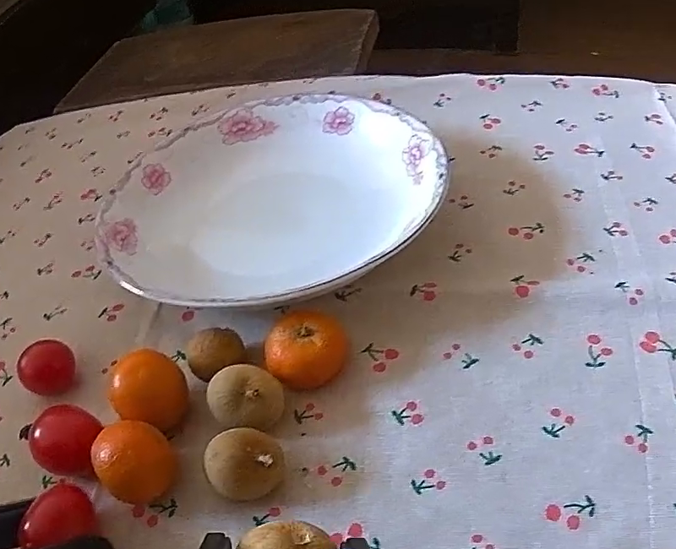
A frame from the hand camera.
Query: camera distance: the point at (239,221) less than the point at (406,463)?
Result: no
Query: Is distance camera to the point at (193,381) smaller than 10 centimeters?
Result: no
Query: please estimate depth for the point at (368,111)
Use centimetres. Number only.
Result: 36.5
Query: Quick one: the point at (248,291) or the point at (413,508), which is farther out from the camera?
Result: point at (248,291)
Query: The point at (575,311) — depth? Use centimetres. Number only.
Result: 26.9
